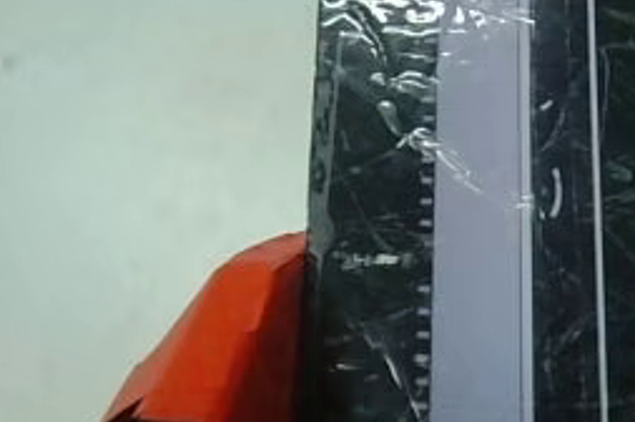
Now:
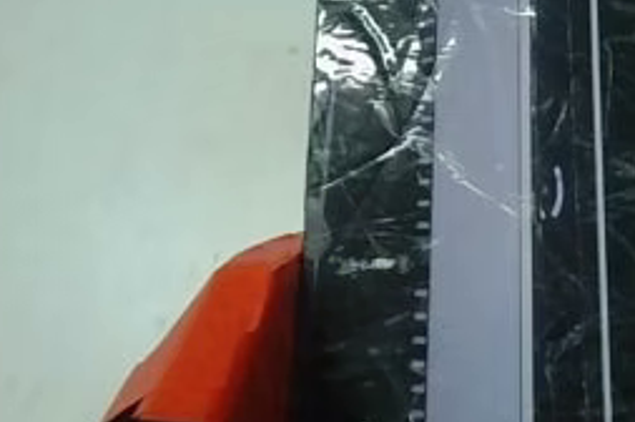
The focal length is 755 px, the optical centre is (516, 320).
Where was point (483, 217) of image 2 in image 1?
moved
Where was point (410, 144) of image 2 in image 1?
moved
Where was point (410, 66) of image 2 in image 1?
moved
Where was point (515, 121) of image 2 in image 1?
moved
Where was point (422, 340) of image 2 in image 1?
moved
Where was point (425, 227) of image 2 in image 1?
moved
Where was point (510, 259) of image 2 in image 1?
moved
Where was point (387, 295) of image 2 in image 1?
moved
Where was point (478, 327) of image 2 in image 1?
moved
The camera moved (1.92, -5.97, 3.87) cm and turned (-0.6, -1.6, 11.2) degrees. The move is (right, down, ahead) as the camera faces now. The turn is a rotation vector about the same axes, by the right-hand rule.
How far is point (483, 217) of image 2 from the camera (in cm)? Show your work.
In image 1: it moved, so can't triangulate
Depth by eye ≈ 10.8 cm
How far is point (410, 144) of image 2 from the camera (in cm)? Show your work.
In image 1: it moved, so can't triangulate
Depth by eye ≈ 11.3 cm
